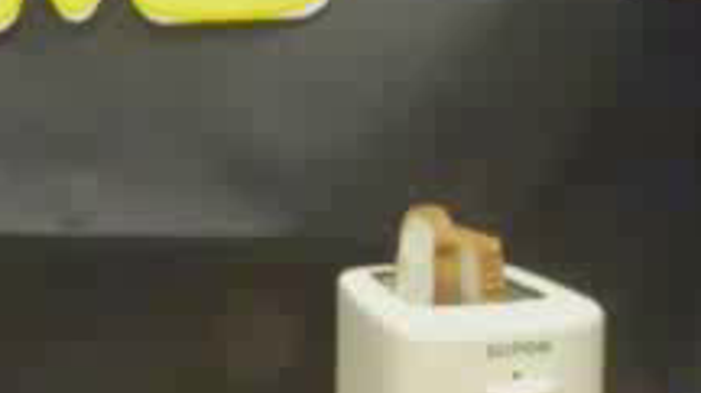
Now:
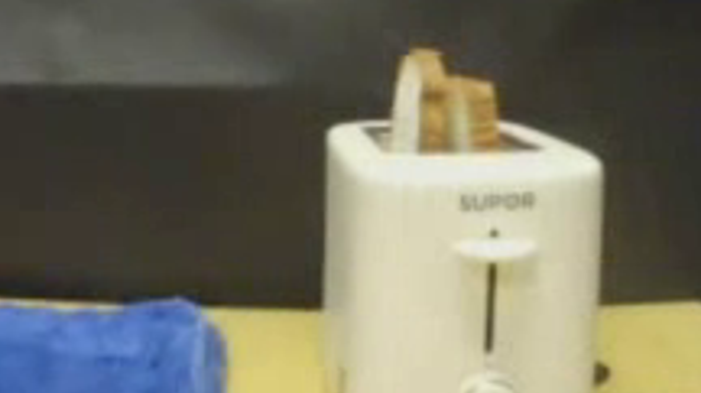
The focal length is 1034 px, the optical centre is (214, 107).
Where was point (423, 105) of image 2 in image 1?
[435, 258]
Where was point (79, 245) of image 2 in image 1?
[95, 378]
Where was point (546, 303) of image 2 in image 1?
out of view
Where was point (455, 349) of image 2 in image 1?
out of view
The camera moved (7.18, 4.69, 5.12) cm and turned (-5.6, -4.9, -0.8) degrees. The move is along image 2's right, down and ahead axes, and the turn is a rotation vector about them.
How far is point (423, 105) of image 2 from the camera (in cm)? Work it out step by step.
In image 1: (435, 258)
Lens distortion: too large to triangulate
Depth by eye: about 56.5 cm
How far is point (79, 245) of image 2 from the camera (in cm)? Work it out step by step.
In image 1: (95, 378)
Lens distortion: too large to triangulate
Depth by eye: about 75.4 cm
